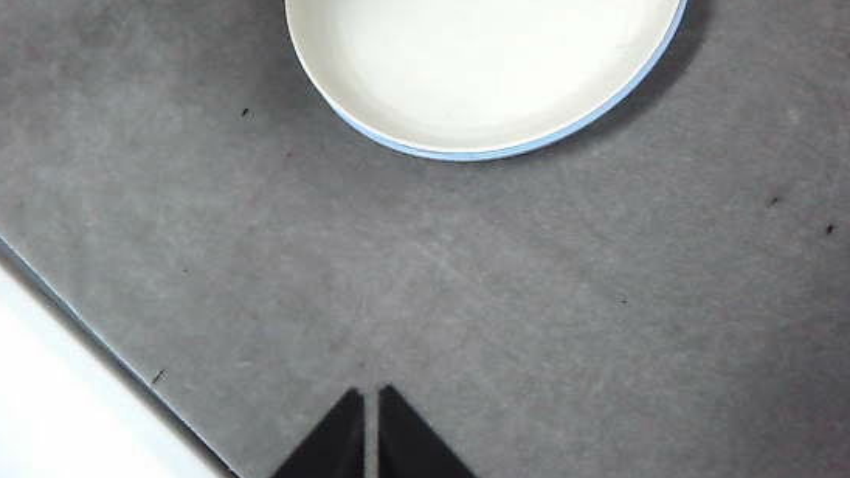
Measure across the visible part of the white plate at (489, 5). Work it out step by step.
Physical size ≈ 20.2 cm
Edge pixels: (286, 17), (681, 17)
Apparent size = 681 − 286 = 395 px
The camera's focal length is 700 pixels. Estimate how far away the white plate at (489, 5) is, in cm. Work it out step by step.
Depth = focal length × physical size ÷ apparent size = 700 × 20.2 ÷ 395 = 35.8 cm
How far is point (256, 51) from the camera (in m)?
0.420
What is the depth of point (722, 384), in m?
0.296
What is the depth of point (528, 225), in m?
0.340
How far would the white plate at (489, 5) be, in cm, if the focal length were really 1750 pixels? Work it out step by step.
Depth = focal length × physical size ÷ apparent size = 1750 × 20.2 ÷ 395 = 89.5 cm
